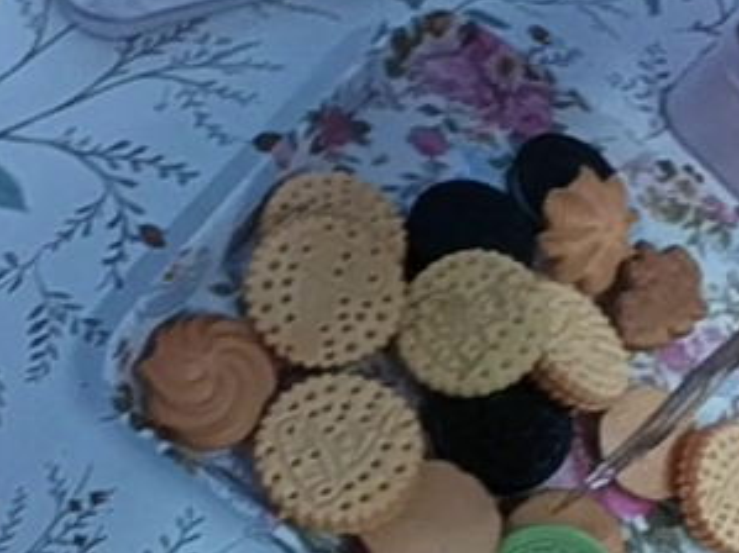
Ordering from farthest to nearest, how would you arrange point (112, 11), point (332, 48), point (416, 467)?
point (332, 48) > point (112, 11) > point (416, 467)

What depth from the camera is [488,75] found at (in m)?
0.337

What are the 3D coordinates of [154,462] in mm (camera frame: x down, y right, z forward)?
(53, -63, 236)

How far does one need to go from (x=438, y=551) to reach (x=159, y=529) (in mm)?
80

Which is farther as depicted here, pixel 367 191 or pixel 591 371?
pixel 367 191

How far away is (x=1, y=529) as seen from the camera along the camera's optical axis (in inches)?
8.46

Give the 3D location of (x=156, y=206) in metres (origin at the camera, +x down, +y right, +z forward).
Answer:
(-0.024, -0.071, 0.275)

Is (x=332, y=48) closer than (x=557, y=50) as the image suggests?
Yes

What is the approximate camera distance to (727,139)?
34.2 centimetres

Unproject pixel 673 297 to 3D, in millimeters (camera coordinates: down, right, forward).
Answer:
(7, 112, 297)

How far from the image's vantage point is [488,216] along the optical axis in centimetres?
28.8

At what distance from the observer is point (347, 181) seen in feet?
0.926

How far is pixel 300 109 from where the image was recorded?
12.15 inches

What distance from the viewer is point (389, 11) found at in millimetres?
346

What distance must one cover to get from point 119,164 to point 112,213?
0.064ft

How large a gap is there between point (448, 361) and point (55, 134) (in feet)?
0.506

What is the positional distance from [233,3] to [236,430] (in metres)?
0.173

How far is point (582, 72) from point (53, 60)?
0.729ft

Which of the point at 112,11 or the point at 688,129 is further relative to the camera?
the point at 688,129

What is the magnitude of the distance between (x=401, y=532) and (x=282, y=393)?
0.172 ft

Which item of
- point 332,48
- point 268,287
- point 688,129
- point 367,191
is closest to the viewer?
point 268,287

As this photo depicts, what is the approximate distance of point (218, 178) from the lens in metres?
0.286

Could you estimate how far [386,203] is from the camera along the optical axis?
0.924ft
